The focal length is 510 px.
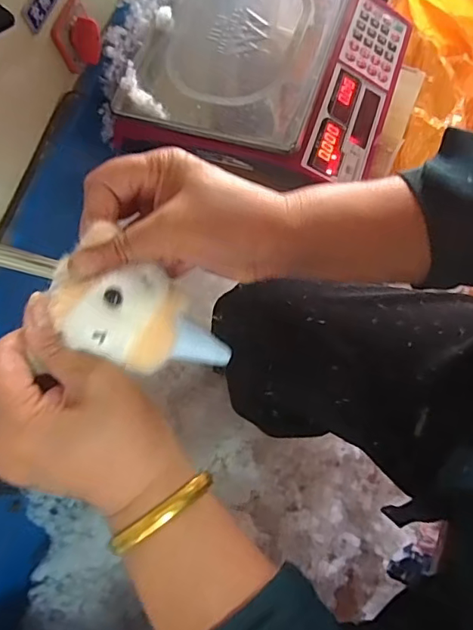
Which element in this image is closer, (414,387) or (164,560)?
(164,560)

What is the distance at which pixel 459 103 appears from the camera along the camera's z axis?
0.998m

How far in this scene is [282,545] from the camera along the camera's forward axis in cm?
85.0

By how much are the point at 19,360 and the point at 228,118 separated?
392mm

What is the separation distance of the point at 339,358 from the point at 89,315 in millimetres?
249

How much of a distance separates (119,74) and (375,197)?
1.415ft

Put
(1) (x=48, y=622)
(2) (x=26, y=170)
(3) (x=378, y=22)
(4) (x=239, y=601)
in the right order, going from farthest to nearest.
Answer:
(1) (x=48, y=622) > (3) (x=378, y=22) > (2) (x=26, y=170) > (4) (x=239, y=601)

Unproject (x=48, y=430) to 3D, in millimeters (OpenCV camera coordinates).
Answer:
(-88, 53, 251)

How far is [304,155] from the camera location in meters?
0.564

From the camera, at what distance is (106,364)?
275 millimetres

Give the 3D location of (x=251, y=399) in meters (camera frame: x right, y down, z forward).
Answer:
(0.017, 0.086, 0.541)

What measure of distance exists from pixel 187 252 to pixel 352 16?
0.524 meters

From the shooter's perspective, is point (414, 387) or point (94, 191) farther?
point (414, 387)

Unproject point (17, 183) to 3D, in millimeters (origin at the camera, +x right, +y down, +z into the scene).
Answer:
(-231, -141, 540)

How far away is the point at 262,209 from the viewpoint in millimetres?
270

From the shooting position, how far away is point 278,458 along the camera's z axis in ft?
2.708

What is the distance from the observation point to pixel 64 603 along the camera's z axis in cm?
71.7

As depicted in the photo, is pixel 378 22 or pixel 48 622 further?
pixel 48 622

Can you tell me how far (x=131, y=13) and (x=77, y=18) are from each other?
0.308ft

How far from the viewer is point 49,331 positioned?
0.905 feet

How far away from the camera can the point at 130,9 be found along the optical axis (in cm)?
60.1

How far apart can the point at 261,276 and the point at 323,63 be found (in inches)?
16.29

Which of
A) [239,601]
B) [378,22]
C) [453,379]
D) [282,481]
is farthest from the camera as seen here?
[282,481]
